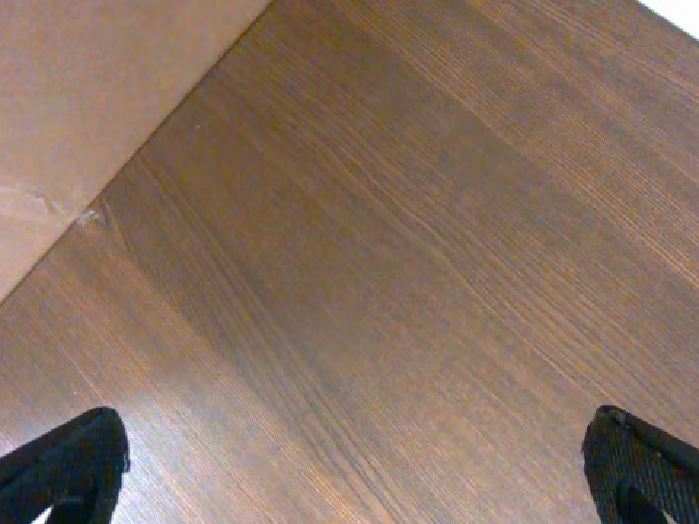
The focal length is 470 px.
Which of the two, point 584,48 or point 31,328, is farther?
point 31,328

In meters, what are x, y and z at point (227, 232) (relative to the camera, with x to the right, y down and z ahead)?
(-0.101, -0.025, 0.396)

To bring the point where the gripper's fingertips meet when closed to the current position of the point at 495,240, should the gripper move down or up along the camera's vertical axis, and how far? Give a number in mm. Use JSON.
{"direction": "up", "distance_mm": 50}

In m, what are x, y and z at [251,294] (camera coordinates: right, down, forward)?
(-0.079, 0.027, 0.385)

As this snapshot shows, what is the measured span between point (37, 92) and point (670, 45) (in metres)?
0.45

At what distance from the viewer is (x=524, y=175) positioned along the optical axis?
35.5cm

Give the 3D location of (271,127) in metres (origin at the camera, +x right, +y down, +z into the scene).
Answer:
(-0.066, -0.114, 0.402)

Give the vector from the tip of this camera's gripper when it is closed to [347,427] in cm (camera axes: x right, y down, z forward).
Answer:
(-0.3, 9.1, 26.1)

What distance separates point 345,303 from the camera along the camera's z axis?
36.9 centimetres

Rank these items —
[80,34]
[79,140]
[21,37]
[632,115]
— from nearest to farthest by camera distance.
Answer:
[21,37] < [80,34] < [632,115] < [79,140]

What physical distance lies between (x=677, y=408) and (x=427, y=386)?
0.17m

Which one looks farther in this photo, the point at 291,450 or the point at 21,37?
the point at 291,450

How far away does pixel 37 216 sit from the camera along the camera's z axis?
39.1 cm

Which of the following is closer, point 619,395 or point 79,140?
point 619,395

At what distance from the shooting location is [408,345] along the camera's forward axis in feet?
1.17

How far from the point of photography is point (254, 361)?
14.84 inches

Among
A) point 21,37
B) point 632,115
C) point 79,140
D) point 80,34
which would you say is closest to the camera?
point 21,37

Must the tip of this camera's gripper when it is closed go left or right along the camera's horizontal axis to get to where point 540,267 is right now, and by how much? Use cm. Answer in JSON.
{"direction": "right", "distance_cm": 13.9}

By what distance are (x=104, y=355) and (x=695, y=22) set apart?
20.94 inches

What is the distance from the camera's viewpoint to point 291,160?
394 millimetres

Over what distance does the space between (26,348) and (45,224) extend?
112mm

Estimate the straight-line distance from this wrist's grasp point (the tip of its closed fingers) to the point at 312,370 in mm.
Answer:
278

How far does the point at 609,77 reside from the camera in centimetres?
35.2

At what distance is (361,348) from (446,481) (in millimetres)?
113

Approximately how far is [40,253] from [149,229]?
0.10 meters

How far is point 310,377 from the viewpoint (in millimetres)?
366

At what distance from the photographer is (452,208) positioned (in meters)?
0.36
